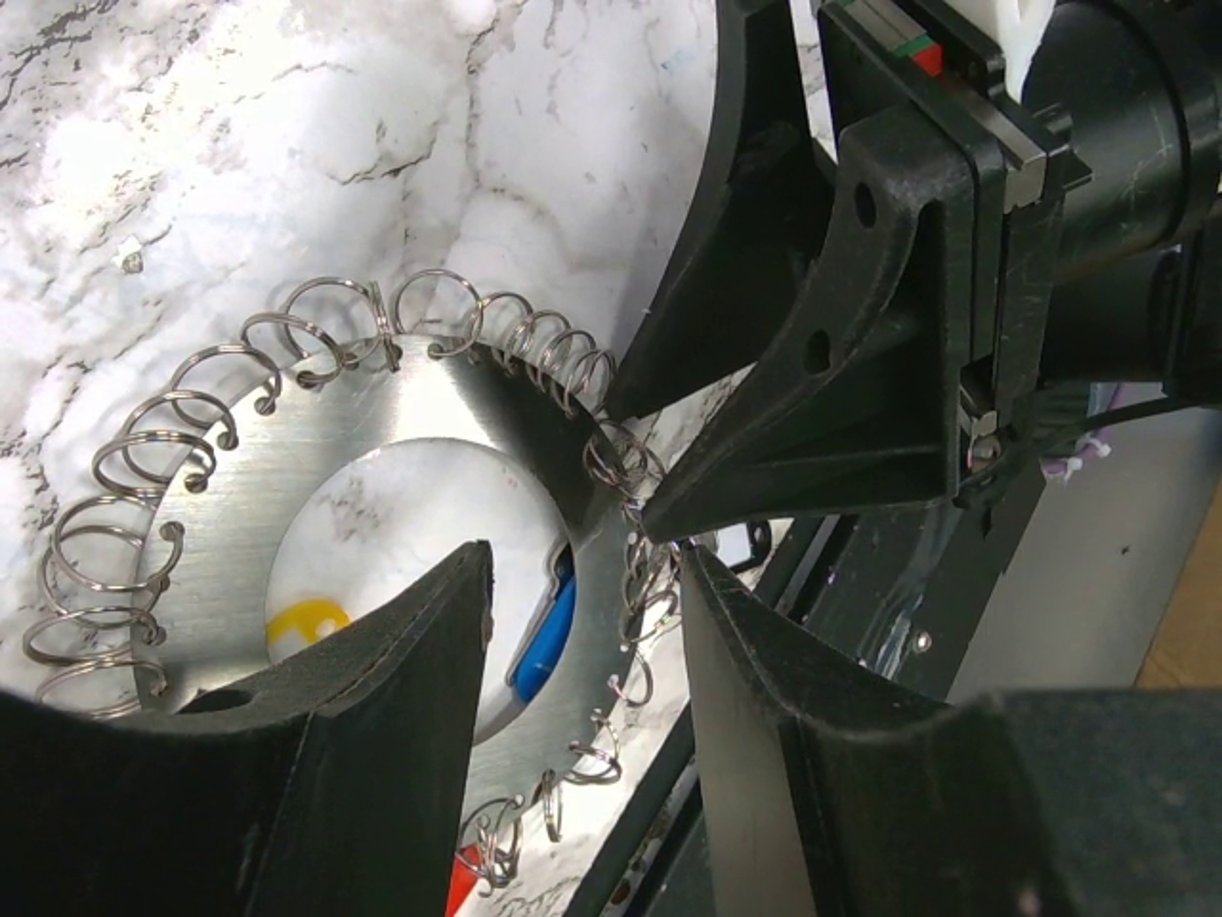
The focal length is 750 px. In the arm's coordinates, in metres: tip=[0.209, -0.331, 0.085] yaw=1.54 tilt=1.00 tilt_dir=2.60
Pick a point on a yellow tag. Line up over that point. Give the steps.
Yellow tag: at (316, 619)
Where the gripper would land: (436, 524)
Error right in the picture ≈ -0.033 m
Error up in the picture ≈ -0.022 m
Picture right, in the arm's axes = (cos(yaw), sin(yaw)) = (cos(1.54), sin(1.54)) = (0.031, 1.000)
Picture up, in the arm's axes = (-sin(yaw), cos(yaw)) = (-1.000, 0.031)
Move = error right × picture right + error up × picture up = -0.033 × (0.031, 1.000) + (-0.022) × (-1.000, 0.031) = (0.021, -0.034) m
New position = tip + move = (0.209, -0.331) + (0.021, -0.034) = (0.230, -0.365) m
Distance to move = √(0.021² + (-0.034)²) = 0.040 m
Already lined up (within 0.02 m)? 0.040 ≥ 0.02, so no
